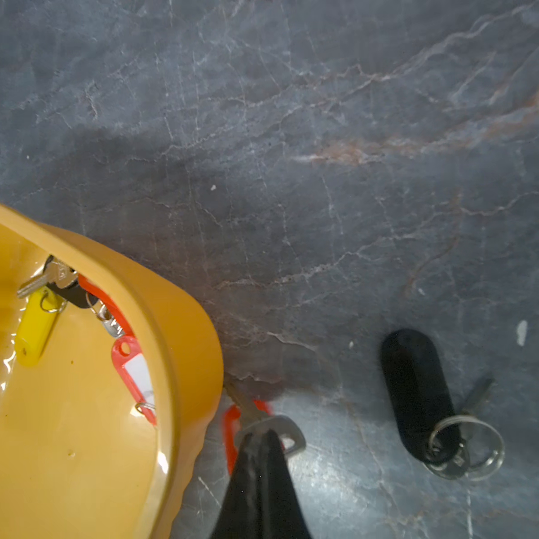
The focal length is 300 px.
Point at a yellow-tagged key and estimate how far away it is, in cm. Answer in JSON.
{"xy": [41, 311], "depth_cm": 17.7}
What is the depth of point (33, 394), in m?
0.18
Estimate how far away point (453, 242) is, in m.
0.12
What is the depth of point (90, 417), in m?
0.17
